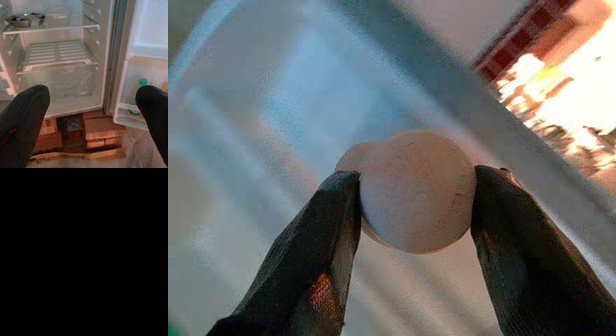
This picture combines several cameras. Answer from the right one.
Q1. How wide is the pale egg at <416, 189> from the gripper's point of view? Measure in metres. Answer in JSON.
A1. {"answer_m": 0.036}

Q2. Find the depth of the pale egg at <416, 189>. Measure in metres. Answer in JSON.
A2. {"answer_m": 0.084}

